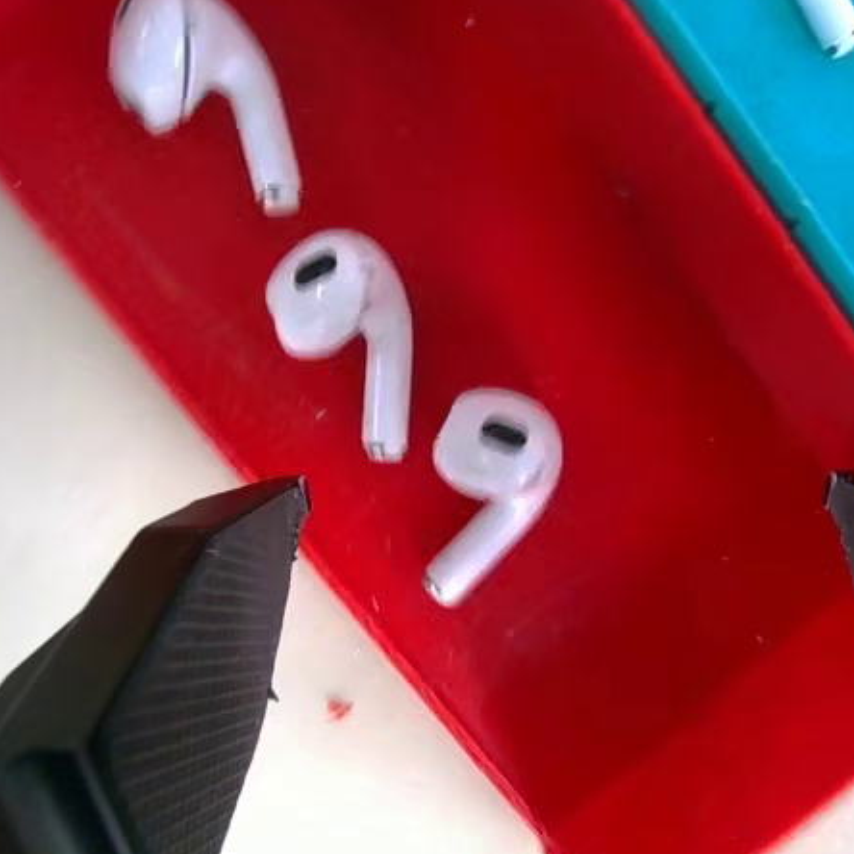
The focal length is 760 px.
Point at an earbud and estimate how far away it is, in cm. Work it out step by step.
Pixel: (337, 287)
Opposite edges: (293, 248), (409, 394)
Size in pixels = sqrt((409 - 293)**2 + (394 - 248)**2) = 186 px
True size ~ 3.8 cm
Depth = focal length * true size / size in pixels = 760 * 3.8 / 186 = 15.5 cm
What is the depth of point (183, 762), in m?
0.067
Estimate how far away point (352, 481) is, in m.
0.168
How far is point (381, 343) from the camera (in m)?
0.157
